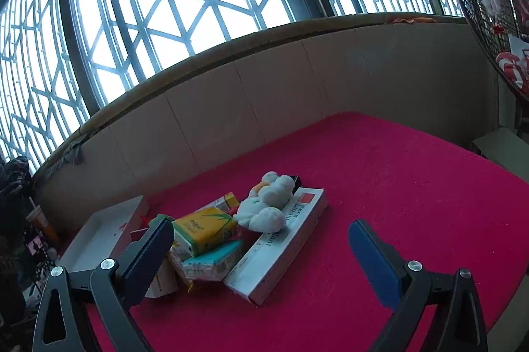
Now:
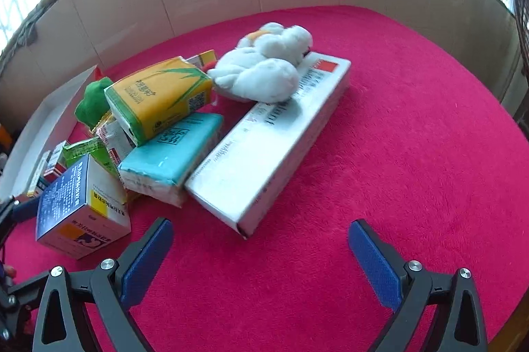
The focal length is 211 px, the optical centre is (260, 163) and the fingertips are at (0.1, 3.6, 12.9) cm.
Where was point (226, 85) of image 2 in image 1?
[245, 225]
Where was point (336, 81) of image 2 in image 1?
[311, 208]
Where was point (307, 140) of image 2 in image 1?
[294, 248]
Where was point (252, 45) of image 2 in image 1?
[257, 195]
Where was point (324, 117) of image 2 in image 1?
[306, 232]
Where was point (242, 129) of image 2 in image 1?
[254, 249]
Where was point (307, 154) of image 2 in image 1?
[298, 256]
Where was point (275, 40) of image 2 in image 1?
[270, 190]
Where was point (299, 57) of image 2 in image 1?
[289, 195]
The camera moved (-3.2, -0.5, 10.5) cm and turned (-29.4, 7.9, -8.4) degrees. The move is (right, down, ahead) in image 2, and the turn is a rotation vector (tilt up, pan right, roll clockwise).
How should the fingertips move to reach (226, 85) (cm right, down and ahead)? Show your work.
Same point in image 1: (245, 225)
Lens distortion: too large to triangulate
Estimated depth ≈ 14.9 cm
Right of the camera ≈ -2.5 cm
Down from the camera ≈ -5.9 cm
Offset = (right, down, depth) − fingertips = (-2.5, -5.9, 14.9) − (0.1, 3.6, 12.9) = (-2.6, -9.5, 2.0) cm
Would closing now pinch that exact spot? no
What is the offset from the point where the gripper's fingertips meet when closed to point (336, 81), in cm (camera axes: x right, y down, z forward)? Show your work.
Same point in image 1: (311, 208)
Lens distortion: too large to triangulate
Estimated depth ≈ 15.4 cm
Right of the camera ≈ 6.1 cm
Down from the camera ≈ -6.7 cm
Offset = (right, down, depth) − fingertips = (6.1, -6.7, 15.4) − (0.1, 3.6, 12.9) = (6.0, -10.3, 2.5) cm
Would closing now pinch that exact spot? no
